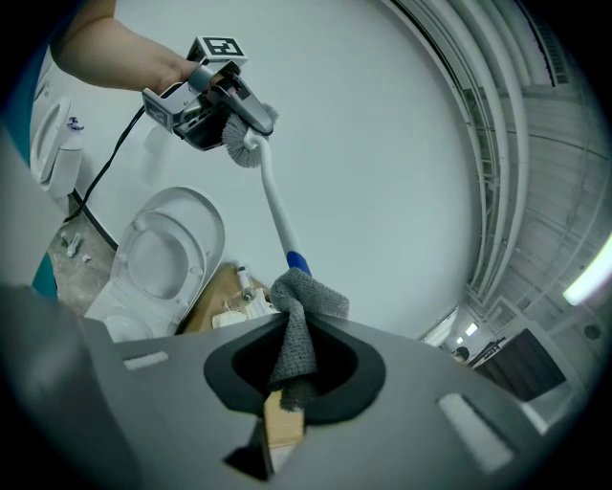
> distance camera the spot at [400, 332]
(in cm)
166.5
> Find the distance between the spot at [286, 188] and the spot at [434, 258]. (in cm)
146.6
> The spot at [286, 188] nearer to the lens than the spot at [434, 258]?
yes
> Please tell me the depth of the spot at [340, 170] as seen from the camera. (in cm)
64.8
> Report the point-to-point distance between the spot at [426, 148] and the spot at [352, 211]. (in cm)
64.7
